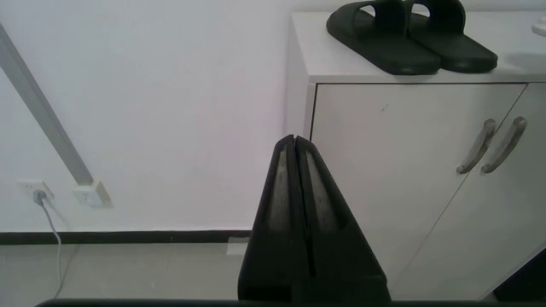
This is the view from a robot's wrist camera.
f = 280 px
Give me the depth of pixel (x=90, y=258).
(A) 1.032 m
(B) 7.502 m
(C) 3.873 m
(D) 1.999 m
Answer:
(A) 1.032 m
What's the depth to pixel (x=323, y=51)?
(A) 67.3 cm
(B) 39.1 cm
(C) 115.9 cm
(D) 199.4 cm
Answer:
(B) 39.1 cm
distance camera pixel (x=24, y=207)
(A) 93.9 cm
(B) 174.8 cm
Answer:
(A) 93.9 cm
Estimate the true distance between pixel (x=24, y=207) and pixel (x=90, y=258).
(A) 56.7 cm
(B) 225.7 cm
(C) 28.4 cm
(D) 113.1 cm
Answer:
(C) 28.4 cm
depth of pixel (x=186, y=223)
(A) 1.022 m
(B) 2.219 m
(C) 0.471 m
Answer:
(A) 1.022 m
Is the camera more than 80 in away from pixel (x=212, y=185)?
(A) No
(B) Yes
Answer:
(A) No
